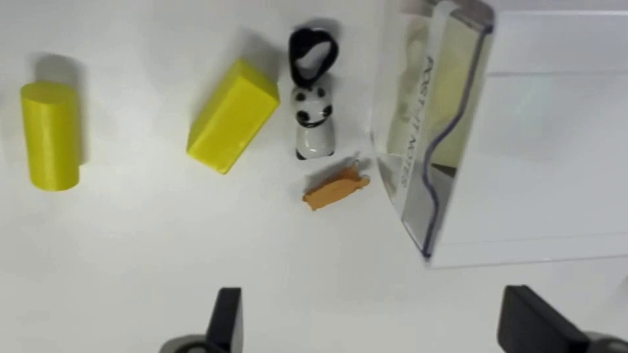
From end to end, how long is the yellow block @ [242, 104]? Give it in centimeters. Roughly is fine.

6 cm

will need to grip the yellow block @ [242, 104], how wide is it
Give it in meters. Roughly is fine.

0.03 m

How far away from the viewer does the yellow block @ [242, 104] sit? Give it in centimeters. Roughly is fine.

28 cm

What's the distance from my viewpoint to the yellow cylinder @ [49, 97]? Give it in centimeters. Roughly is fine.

28 cm

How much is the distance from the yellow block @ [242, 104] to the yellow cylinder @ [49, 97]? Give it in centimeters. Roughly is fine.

11 cm

